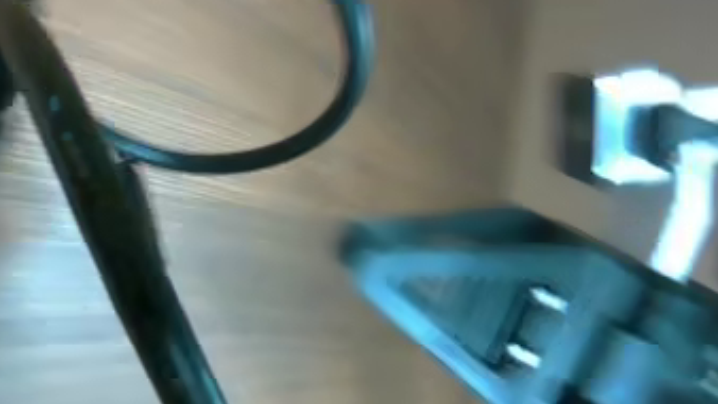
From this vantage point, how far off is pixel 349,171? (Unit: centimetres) 54.3 cm
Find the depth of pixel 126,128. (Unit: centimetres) 32.4 cm
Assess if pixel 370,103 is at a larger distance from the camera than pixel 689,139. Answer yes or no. Yes
